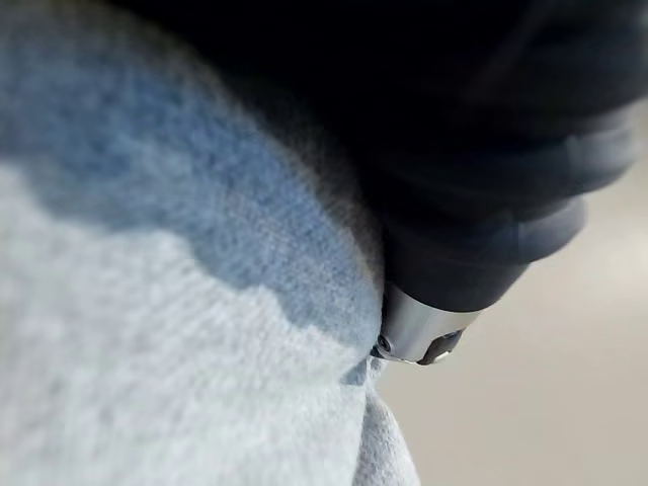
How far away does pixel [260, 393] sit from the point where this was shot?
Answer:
Looks like 65 millimeters.
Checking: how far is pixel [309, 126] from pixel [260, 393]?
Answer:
Around 56 millimeters.
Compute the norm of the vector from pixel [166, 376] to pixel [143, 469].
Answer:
I get 13 millimeters.
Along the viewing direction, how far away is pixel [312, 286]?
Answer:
67 millimeters or so.
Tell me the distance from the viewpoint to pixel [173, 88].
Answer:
The camera is 45 millimeters from pixel [173, 88].
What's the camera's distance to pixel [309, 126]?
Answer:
That's 61 millimeters.
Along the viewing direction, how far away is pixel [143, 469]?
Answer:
46 millimeters.
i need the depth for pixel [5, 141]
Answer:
It's about 31 millimeters away.
